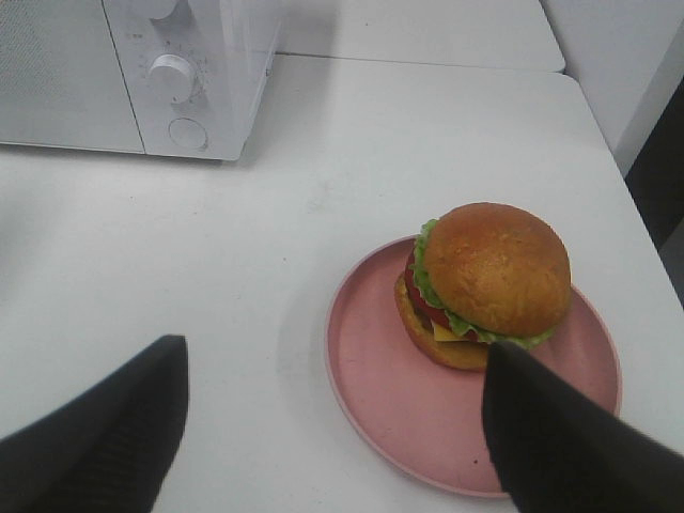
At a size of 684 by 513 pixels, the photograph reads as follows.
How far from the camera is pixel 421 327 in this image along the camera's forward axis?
379 millimetres

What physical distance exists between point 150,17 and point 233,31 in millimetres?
74

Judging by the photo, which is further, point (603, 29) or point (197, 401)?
point (603, 29)

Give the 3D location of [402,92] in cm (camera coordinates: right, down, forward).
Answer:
(7.2, -17.1, 63.5)

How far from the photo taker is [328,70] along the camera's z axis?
66.3 cm

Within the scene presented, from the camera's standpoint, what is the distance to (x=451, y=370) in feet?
1.26

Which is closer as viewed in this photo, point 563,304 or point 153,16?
point 563,304

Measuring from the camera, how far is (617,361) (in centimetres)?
37.0

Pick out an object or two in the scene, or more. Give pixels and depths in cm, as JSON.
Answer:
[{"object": "burger", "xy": [486, 286], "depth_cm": 33.6}, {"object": "pink plate", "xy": [374, 397], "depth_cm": 36.8}]

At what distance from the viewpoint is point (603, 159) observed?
56.1 centimetres

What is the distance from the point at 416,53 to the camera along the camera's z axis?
2.280ft

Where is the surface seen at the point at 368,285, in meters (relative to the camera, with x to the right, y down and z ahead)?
(0.021, 0.039, 0.423)

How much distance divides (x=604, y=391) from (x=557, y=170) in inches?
9.97

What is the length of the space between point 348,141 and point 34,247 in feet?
1.02

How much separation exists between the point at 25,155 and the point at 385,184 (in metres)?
0.36

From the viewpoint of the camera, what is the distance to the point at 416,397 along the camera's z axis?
37.0cm

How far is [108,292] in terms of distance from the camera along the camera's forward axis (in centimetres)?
43.0

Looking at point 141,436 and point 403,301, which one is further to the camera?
point 403,301
